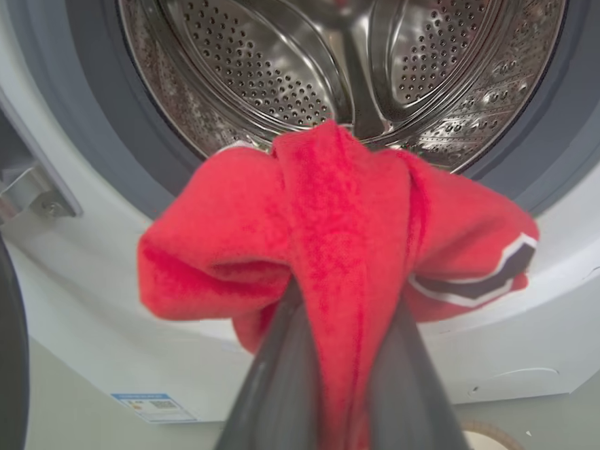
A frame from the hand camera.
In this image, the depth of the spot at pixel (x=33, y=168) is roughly 9 inches.
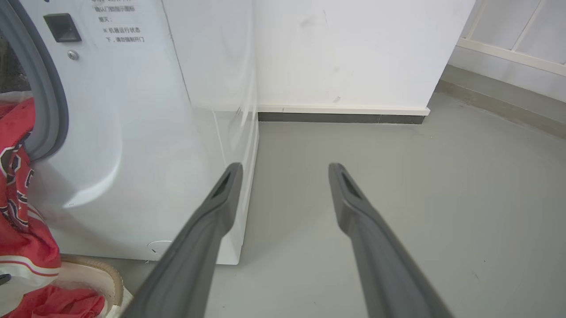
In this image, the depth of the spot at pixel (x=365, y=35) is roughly 28 inches.
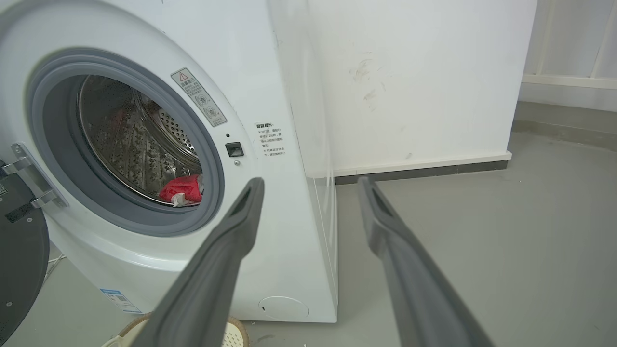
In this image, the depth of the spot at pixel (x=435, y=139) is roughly 36 inches.
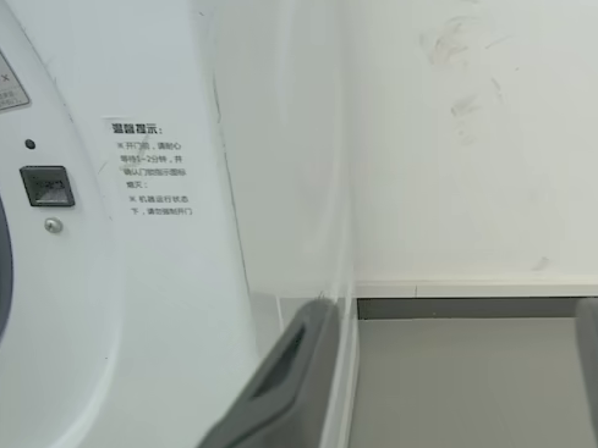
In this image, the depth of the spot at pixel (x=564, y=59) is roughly 33 inches.
